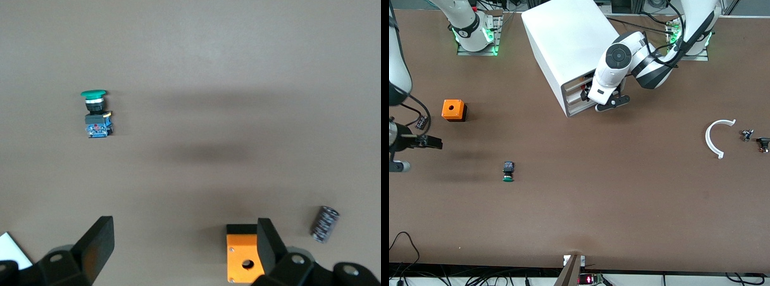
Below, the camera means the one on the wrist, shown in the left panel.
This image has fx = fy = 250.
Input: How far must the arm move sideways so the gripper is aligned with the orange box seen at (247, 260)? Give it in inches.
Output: 3.5 to the right
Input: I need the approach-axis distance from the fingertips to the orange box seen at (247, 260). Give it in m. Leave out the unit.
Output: 0.249
